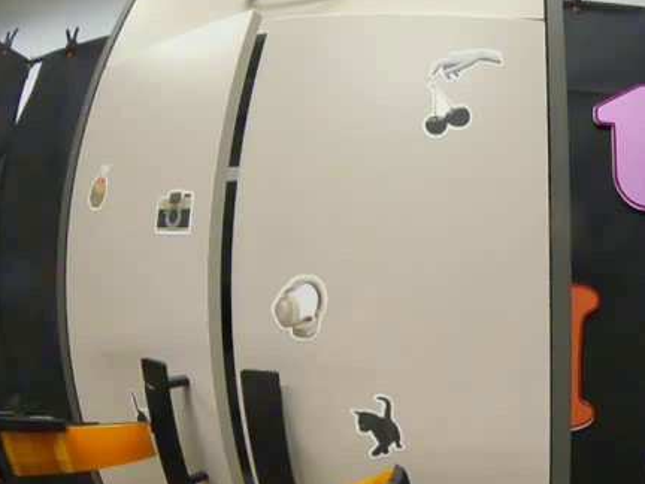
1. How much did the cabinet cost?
Can't tell the cabinet's price from a photo.
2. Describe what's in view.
A pale two-door cabinet with black handles and assorted stickers, one door slightly open, with dark curtains or panels on both sides and orange gripper parts at the bottom edge.
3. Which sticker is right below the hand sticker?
The cherries sticker is right below the hand.
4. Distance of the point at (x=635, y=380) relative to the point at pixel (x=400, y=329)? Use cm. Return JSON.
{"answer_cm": 52.6}
